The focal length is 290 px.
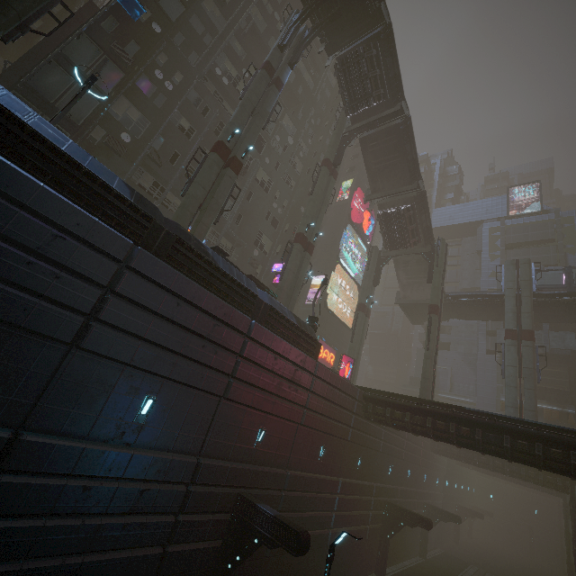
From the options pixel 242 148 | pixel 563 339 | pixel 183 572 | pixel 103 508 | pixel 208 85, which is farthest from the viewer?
pixel 563 339

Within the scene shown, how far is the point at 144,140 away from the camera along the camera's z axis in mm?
21141

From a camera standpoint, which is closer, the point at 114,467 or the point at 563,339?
the point at 114,467

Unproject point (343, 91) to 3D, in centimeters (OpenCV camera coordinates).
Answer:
(499, -1774, 2598)

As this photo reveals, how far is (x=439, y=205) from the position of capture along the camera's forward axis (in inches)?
2970

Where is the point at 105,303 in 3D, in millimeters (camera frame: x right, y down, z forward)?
(-5651, 488, 8930)

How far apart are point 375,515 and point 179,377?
22.0 meters

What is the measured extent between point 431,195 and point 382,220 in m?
54.9

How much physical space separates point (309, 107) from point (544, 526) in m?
79.5

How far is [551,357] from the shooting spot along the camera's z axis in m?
34.5

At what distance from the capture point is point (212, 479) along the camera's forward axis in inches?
457

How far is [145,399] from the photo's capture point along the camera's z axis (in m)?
9.91

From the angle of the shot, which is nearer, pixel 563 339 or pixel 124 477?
pixel 124 477

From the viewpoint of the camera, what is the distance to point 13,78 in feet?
59.2

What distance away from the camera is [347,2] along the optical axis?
2264 centimetres

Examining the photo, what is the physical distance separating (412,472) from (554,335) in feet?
76.6

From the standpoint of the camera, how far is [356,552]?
816 inches

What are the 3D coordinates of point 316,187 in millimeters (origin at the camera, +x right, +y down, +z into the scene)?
(2572, -9103, 26125)

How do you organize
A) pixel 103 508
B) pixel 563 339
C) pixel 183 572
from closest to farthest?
pixel 103 508
pixel 183 572
pixel 563 339

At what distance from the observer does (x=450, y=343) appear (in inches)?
1842

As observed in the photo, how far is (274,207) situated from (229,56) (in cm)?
1454

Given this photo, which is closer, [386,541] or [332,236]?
[386,541]

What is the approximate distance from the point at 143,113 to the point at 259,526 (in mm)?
26010
